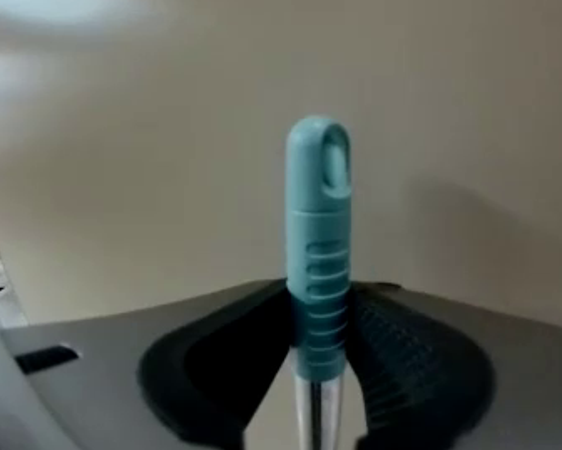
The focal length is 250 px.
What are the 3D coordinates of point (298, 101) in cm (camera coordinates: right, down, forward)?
(0.7, -5.4, 10.2)

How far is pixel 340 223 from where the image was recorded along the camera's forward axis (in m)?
0.09

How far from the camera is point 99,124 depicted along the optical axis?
137 mm

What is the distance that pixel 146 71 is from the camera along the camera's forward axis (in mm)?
115

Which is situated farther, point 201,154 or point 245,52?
point 201,154

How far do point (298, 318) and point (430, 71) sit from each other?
0.387 feet

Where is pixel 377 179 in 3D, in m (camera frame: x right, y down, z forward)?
(0.043, -0.019, 0.106)

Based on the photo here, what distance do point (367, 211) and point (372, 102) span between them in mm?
50

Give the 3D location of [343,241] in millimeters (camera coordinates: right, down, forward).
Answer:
(22, 7, 91)

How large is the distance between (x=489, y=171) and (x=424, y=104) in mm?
45

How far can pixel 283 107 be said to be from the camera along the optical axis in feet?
0.34

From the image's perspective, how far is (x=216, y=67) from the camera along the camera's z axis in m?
0.10

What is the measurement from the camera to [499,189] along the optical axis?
93 mm

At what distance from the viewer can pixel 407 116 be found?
0.302 feet

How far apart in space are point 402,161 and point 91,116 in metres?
0.19

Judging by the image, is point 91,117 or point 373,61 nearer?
point 373,61

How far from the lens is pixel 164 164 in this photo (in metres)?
0.13

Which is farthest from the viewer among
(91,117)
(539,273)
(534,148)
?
(91,117)

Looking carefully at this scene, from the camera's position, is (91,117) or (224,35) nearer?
(224,35)

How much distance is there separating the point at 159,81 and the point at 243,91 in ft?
0.17

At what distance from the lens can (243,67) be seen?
0.10 meters

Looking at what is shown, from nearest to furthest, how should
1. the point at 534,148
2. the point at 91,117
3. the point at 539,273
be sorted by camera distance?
the point at 534,148
the point at 539,273
the point at 91,117

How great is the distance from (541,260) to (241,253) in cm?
16.3
